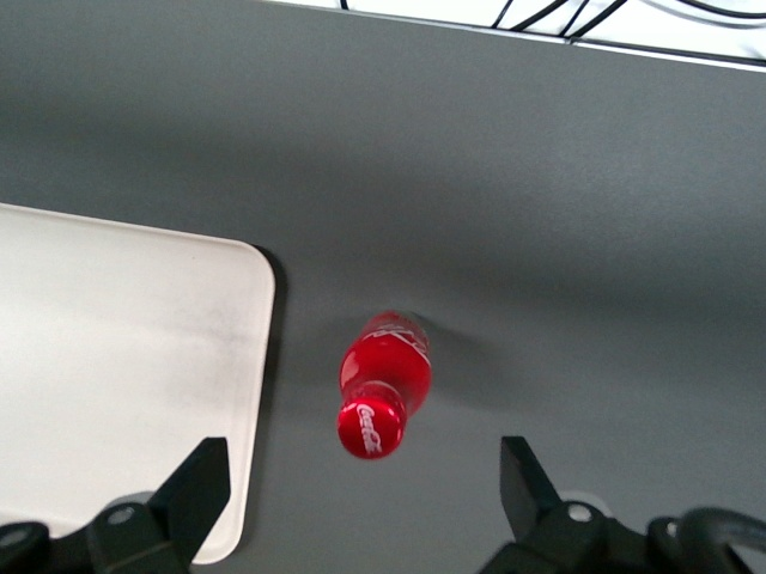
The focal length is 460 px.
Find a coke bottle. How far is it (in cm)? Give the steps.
Pixel: (387, 365)
Opposite edges: (341, 365), (420, 405)
Size in the image = √((420 - 341)² + (405 - 365)²) = 89 px
Actual size ≈ 4.6 cm
Distance from the camera = focal length × actual size / size in the image = 460 × 4.6 / 89 = 23.8 cm
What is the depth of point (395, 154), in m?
0.35
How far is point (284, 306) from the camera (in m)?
0.37
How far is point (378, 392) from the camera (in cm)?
18.8
